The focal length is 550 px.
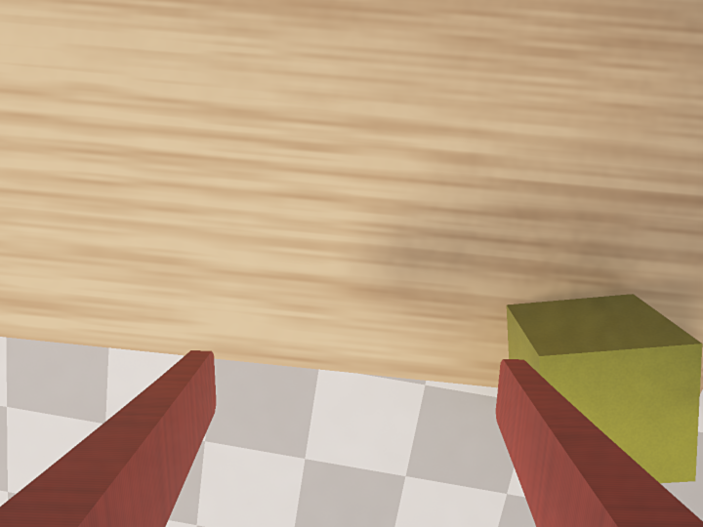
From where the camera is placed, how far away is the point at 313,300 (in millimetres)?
211

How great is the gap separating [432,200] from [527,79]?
0.051 m

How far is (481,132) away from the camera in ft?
0.627

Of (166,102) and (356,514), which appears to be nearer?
(166,102)

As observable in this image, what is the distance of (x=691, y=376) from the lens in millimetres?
161

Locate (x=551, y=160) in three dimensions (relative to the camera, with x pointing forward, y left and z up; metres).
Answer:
(0.192, -0.070, 0.036)

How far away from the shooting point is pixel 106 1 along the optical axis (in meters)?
0.187

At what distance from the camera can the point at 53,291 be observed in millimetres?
216

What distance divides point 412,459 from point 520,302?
0.080m

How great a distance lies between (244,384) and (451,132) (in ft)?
0.417

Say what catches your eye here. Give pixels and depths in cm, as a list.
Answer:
- block (619, 374): 16.2 cm

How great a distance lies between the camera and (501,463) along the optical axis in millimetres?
227

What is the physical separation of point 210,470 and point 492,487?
0.120 meters

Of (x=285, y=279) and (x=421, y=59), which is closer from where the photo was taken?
(x=421, y=59)

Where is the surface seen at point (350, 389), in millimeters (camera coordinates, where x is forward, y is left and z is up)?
(222, 1, -51)

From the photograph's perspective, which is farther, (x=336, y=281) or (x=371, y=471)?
(x=371, y=471)

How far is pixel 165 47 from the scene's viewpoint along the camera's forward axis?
190 millimetres

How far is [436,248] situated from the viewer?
203 millimetres
